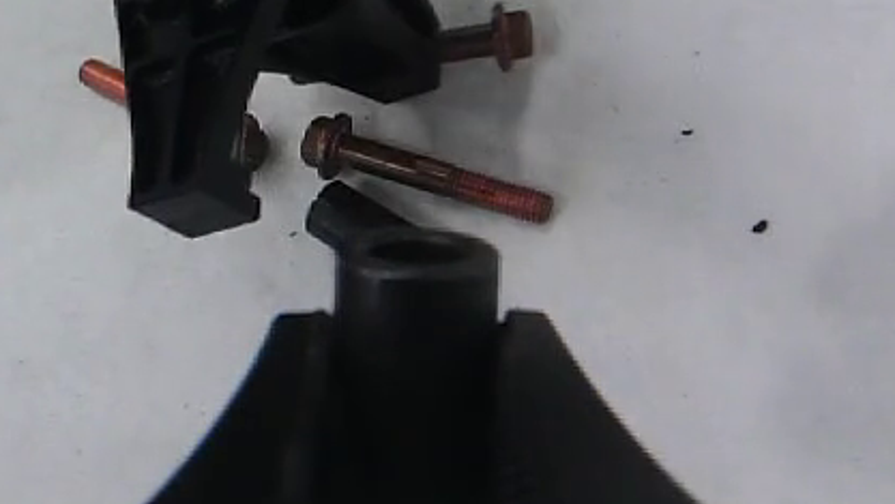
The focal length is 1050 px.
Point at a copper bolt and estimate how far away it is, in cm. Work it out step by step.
Pixel: (329, 149)
Edges: (305, 139), (542, 191)
Size in pixels = √((542 − 305)² + (191 − 139)²) = 243 px
Real size ≈ 7.0 cm
Depth = focal length × real size ÷ size in pixels = 1050 × 7.0 ÷ 243 = 30.2 cm
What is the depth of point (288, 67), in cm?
27.2
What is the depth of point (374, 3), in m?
0.254
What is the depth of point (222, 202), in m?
0.209
